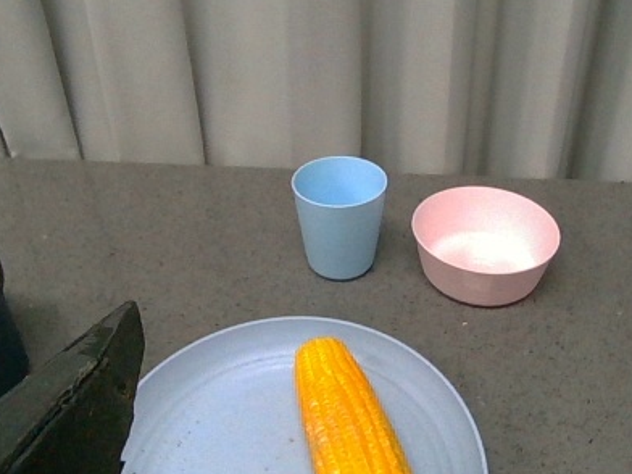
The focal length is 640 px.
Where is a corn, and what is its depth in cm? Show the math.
Pixel: (360, 447)
Endpoints: (313, 463), (397, 439)
Size in the image = √((397 − 313)² + (463 − 439)²) = 87 px
Physical size ≈ 4.8 cm
Distance from the camera = focal length × physical size / size in the image = 640 × 4.8 / 87 = 35.3 cm
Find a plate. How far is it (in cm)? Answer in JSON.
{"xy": [213, 458], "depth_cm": 39.2}
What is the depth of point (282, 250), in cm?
58.1
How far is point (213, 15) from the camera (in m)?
0.64
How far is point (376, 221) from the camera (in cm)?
51.8
